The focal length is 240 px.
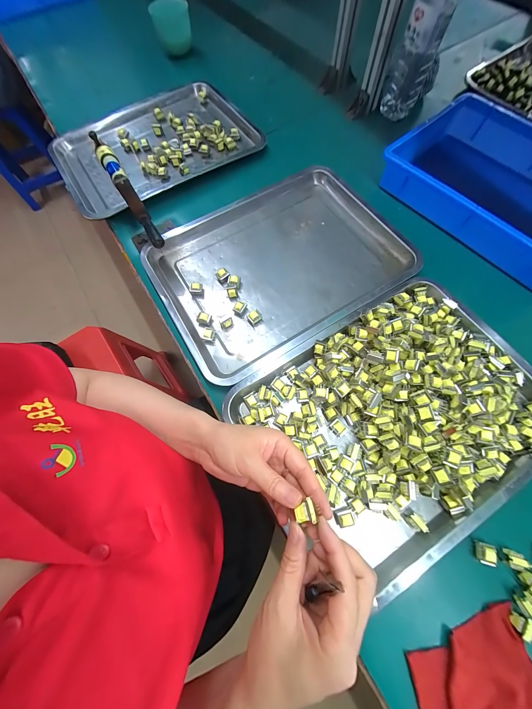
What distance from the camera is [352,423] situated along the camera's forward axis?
327 mm

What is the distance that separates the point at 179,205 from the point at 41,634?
57.3 centimetres

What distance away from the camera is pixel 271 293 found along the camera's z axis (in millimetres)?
409

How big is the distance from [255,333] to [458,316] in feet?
0.990

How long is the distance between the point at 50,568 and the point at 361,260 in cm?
49.0

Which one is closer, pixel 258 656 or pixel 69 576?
pixel 69 576

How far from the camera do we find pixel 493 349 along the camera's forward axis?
325mm

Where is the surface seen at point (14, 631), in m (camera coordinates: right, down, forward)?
(-0.127, 0.140, 0.123)

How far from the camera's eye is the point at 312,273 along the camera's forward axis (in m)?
0.419

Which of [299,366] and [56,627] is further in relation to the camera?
[299,366]

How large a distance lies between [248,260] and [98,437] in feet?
1.125

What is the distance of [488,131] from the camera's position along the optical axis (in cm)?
46.8

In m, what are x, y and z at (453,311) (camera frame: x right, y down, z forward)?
(0.276, -0.064, 0.360)

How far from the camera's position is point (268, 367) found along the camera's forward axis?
0.346m

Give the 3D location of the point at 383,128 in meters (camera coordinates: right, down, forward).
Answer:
(0.274, -0.528, 0.571)

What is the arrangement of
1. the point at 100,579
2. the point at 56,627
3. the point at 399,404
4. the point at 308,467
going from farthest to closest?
1. the point at 399,404
2. the point at 308,467
3. the point at 100,579
4. the point at 56,627

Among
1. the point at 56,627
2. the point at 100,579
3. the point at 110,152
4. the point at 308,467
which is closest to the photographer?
the point at 56,627

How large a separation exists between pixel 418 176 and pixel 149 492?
1.891 feet

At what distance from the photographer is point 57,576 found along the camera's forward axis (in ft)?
0.477

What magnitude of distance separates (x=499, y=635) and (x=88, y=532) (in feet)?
1.353

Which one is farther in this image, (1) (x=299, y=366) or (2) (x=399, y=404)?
(1) (x=299, y=366)

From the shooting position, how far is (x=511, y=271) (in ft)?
1.271

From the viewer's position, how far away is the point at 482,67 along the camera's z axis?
0.526 meters
